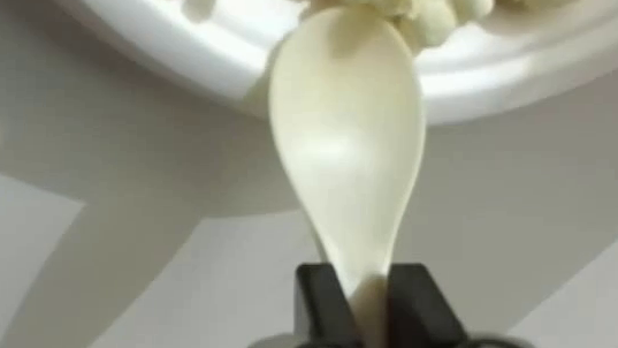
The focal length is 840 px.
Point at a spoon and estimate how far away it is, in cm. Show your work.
Pixel: (344, 78)
Edges: (328, 9), (385, 331)
Span in the image = √((385 − 328)² + (331 − 9)²) = 327 px
Real span ≈ 7.1 cm
Distance = focal length × real span ÷ span in the image = 840 × 7.1 ÷ 327 = 18.2 cm
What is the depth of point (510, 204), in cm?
26.4
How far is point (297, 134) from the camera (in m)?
0.180
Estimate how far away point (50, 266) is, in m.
0.227
